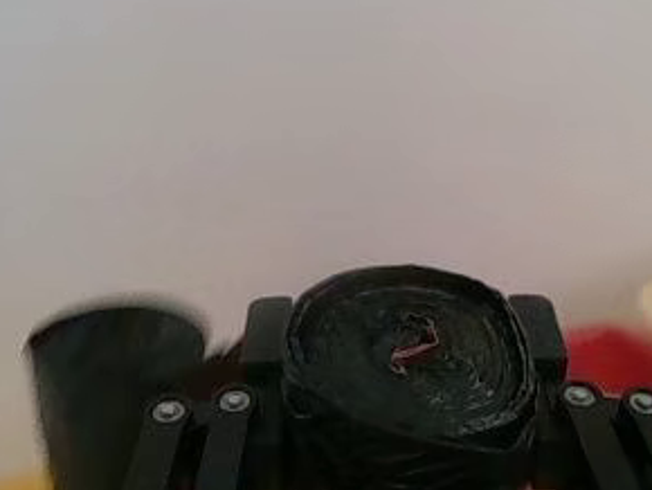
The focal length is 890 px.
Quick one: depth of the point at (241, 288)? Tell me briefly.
Somewhere near 393 millimetres.
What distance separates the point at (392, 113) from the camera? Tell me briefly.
Depth: 411 millimetres.
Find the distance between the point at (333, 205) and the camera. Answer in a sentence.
The point at (333, 205) sits about 408 millimetres away.
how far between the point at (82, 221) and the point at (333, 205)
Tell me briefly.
About 116 millimetres, straight-line.
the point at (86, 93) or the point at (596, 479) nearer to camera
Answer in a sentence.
The point at (596, 479) is nearer.
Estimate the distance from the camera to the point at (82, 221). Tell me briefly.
Somewhere near 344 millimetres.
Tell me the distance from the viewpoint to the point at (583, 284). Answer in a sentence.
It's roughly 529 millimetres from the lens.
